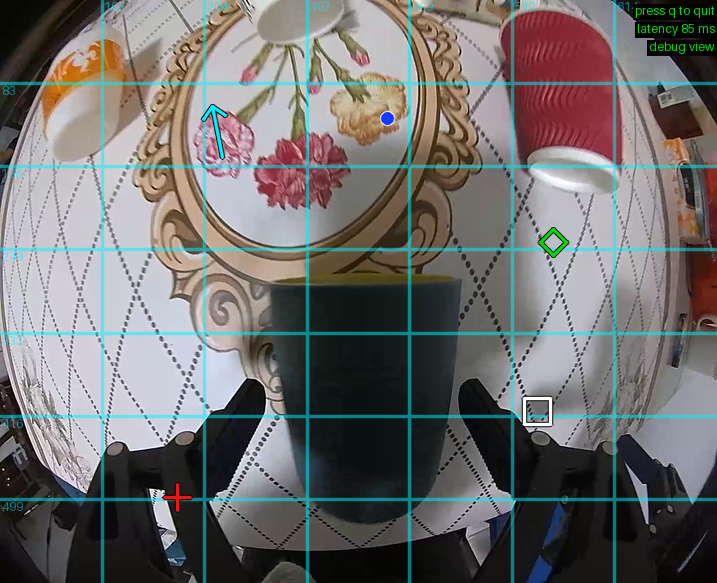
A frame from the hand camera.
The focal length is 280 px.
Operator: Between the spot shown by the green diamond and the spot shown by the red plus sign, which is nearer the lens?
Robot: the spot shown by the red plus sign
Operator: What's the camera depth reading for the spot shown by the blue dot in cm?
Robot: around 13.0 centimeters
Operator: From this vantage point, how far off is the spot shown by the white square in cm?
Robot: around 16.6 centimeters
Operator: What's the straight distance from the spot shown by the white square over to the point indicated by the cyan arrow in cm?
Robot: around 30.8 centimeters
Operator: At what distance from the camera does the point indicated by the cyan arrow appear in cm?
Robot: around 11.7 centimeters
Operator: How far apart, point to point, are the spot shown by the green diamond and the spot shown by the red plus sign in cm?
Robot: around 22.2 centimeters
